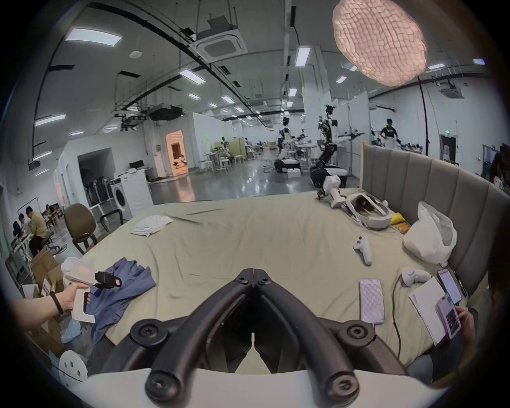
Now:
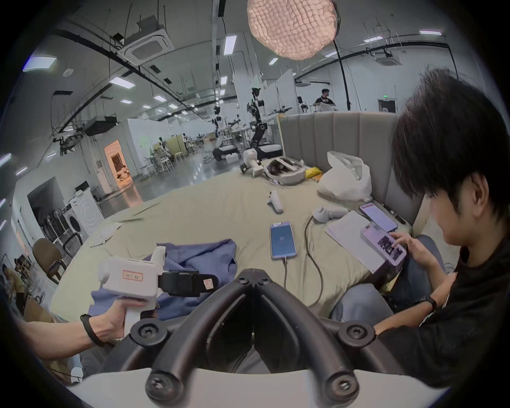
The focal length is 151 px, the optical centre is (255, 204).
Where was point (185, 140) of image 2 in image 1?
[246, 145]
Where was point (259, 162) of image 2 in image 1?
[339, 192]
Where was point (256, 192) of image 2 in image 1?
[340, 231]
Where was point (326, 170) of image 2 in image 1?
[411, 221]
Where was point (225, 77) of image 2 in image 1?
[294, 89]
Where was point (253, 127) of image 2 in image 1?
[323, 146]
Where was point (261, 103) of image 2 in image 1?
[335, 122]
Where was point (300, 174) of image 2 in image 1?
[388, 220]
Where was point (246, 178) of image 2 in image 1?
[323, 207]
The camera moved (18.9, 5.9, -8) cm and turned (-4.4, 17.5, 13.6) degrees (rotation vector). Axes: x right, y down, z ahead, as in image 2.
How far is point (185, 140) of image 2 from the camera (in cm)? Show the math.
Same point in image 1: (246, 145)
Lens distortion: too large to triangulate
Depth by eye ≈ 639.0 cm
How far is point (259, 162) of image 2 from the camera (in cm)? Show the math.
Same point in image 1: (339, 192)
Lens distortion: too large to triangulate
Depth by eye ≈ 109.8 cm
